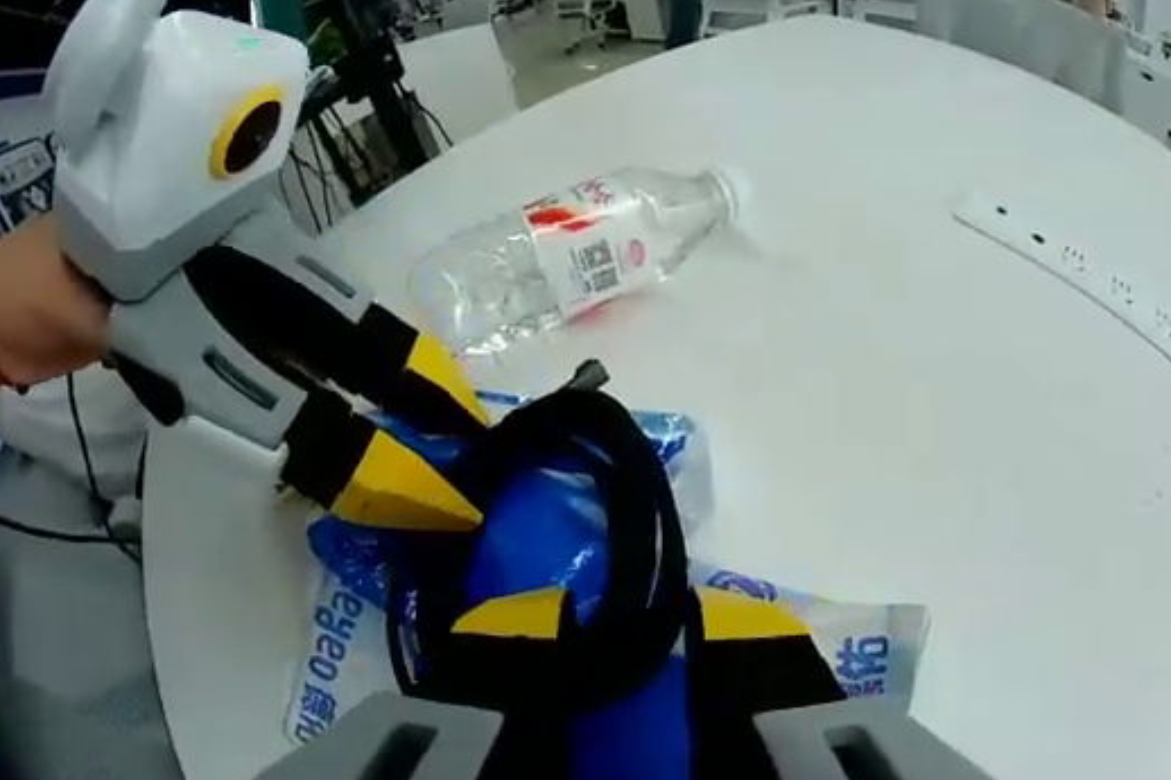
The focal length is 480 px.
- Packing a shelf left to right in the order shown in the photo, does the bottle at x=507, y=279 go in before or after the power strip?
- before
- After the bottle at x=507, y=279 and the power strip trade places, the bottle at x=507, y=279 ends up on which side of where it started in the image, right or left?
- right
